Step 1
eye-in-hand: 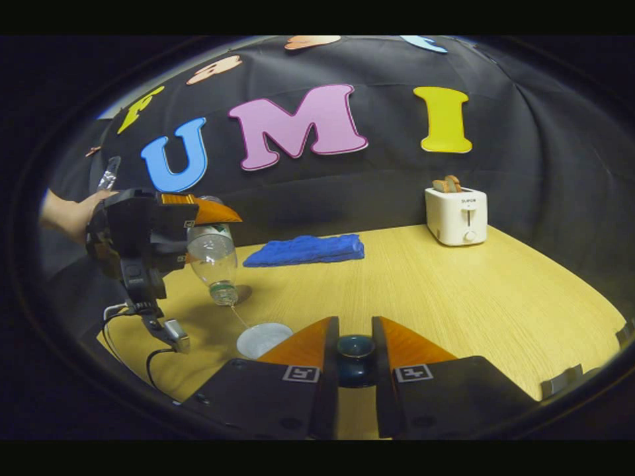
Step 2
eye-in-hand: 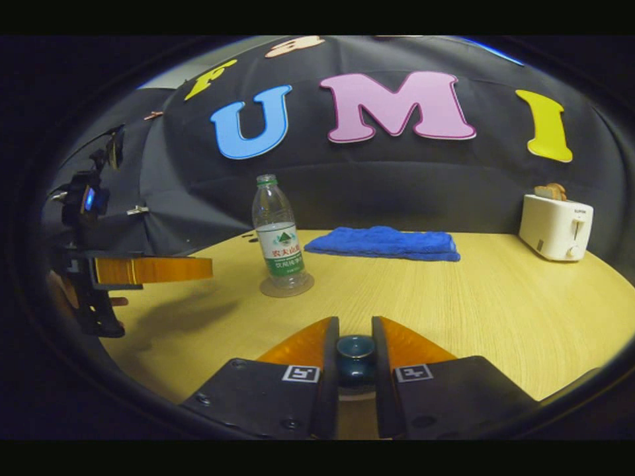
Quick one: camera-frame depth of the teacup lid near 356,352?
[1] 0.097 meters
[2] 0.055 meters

[1] 0.097 meters

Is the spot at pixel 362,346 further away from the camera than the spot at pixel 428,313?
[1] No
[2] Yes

[1] No

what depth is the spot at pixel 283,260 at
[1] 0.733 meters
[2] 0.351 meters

[2] 0.351 meters

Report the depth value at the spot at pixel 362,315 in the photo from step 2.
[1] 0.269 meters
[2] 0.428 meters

[1] 0.269 meters

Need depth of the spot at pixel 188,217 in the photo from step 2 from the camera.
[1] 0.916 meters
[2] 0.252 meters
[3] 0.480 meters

[1] 0.916 meters

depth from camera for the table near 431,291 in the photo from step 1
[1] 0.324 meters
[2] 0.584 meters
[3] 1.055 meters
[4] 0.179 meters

[1] 0.324 meters

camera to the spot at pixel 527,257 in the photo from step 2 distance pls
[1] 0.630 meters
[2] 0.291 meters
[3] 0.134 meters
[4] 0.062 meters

[2] 0.291 meters

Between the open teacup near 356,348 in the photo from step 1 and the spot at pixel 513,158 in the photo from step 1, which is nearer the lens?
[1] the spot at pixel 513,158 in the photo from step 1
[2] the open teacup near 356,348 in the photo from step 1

[2] the open teacup near 356,348 in the photo from step 1

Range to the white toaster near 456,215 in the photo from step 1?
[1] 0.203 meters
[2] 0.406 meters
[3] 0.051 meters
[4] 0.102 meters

[2] 0.406 meters

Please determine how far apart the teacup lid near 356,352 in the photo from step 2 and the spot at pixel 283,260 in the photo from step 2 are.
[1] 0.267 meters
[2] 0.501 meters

[1] 0.267 meters

